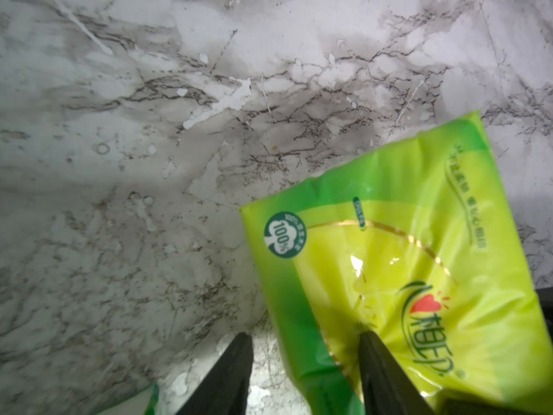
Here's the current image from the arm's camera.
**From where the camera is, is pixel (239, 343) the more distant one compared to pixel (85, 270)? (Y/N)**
N.

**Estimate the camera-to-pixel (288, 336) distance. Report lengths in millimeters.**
Approx. 88 millimeters.

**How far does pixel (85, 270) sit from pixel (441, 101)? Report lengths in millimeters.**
Approx. 261 millimeters.

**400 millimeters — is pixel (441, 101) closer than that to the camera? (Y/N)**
Y.

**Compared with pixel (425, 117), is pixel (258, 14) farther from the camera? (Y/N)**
N.

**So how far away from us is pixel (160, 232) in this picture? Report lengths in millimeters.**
Approx. 124 millimeters.

